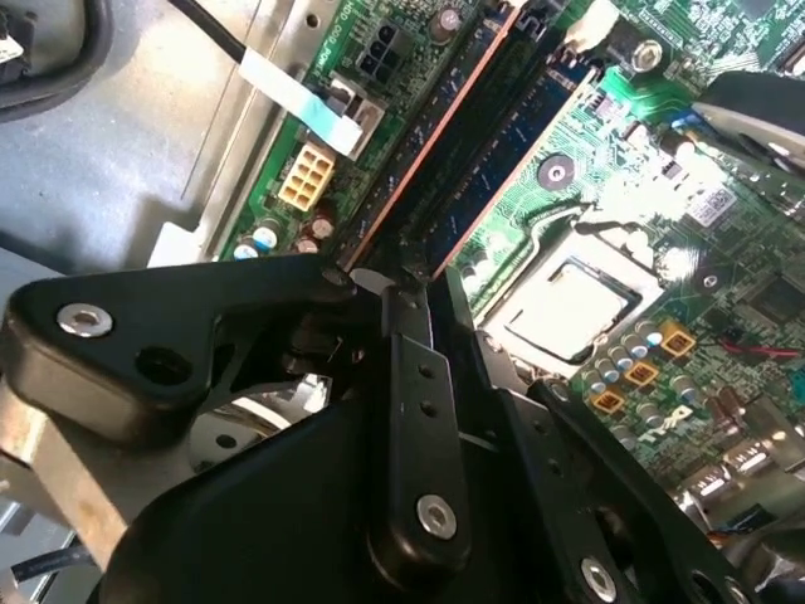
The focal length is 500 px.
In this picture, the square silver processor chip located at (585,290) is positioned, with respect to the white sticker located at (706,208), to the left.
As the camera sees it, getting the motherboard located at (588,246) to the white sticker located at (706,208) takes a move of 0.038 m right, 0.012 m up and 0.004 m back.
